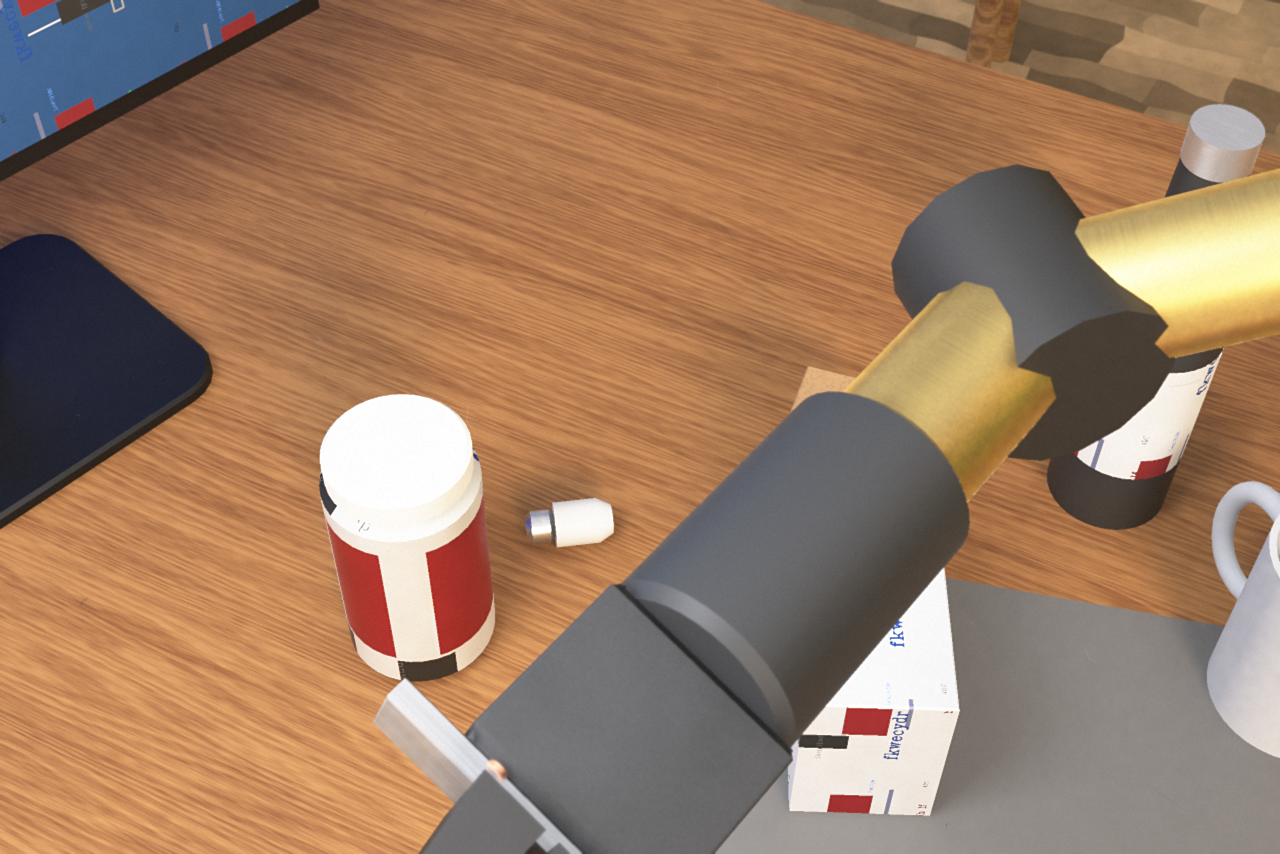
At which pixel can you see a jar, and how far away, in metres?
(408, 536), 0.694 metres

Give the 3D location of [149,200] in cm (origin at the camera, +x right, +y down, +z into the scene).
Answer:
(-29.2, -13.5, 100.1)

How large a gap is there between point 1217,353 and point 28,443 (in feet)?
1.92

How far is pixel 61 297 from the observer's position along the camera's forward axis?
0.93 m

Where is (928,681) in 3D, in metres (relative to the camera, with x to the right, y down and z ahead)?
(0.117, 0.103, 0.679)

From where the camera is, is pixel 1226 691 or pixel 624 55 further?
pixel 624 55

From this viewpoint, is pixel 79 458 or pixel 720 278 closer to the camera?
pixel 79 458

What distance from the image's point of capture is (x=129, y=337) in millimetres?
912

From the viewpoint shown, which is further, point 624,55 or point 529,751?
point 624,55

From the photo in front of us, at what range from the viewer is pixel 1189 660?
79.1cm

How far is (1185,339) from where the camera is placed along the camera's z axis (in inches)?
16.83

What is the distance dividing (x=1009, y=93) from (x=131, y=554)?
0.61 m

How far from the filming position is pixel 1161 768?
753 millimetres

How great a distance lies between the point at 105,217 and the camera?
99.0 cm

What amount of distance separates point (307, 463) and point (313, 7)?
253 millimetres

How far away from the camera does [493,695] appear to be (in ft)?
2.55

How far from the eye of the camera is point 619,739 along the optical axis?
0.35 meters

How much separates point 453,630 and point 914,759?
21.0 cm
